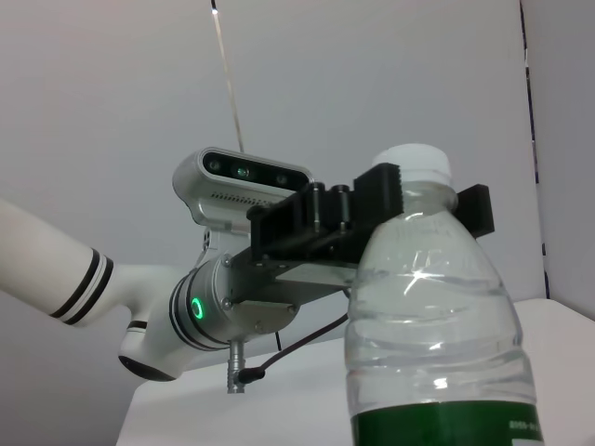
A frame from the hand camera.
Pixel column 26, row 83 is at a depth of 693 millimetres.
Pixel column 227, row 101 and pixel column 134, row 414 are 402 millimetres apart.
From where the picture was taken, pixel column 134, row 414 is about 678 millimetres away.
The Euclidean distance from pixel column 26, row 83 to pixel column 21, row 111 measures 36 millimetres.
